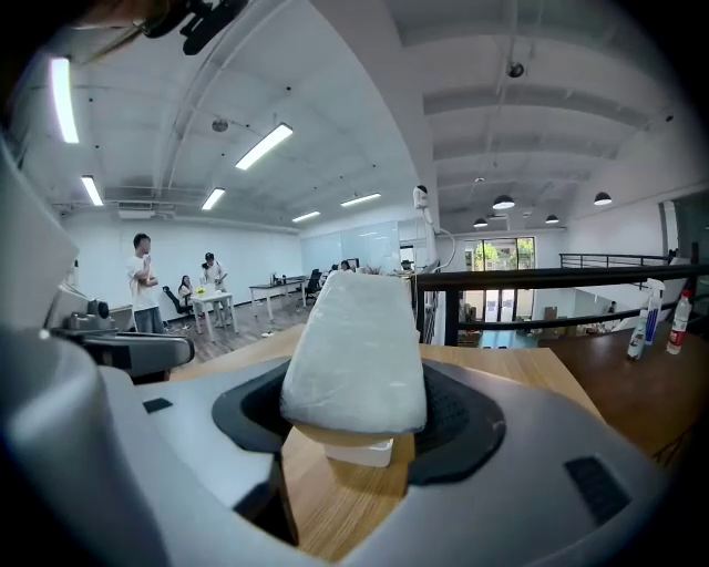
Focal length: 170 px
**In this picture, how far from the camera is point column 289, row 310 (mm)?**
Depth: 4179 millimetres.

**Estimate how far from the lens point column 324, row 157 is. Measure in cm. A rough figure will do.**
That's 343 centimetres.

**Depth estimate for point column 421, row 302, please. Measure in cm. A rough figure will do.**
About 73 centimetres from the camera.

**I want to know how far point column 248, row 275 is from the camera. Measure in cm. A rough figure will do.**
Somewhere near 509 centimetres.

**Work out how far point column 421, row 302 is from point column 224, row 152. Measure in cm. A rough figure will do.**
About 438 centimetres apart.

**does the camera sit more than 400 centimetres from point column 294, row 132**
nope

